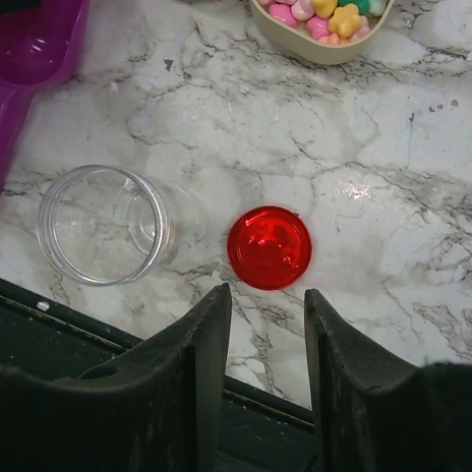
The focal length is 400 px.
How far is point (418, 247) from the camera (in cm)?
32.0
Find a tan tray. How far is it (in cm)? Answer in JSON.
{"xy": [295, 41], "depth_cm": 27.4}
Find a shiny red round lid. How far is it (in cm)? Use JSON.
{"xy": [269, 241], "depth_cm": 31.4}
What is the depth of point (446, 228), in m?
0.32
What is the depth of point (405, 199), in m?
0.32
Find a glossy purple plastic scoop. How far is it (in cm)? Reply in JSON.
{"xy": [31, 48], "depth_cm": 28.7}
